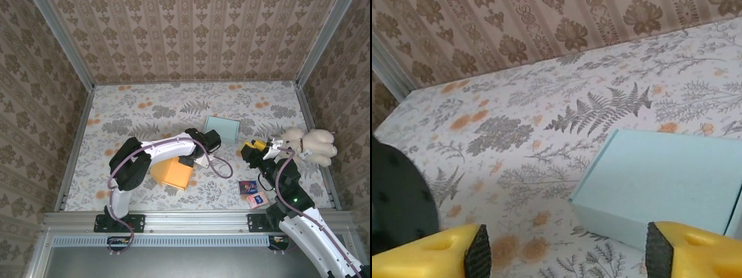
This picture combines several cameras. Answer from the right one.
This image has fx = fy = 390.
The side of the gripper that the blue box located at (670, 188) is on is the right.
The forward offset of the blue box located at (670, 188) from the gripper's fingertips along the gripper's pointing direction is 19.2cm.
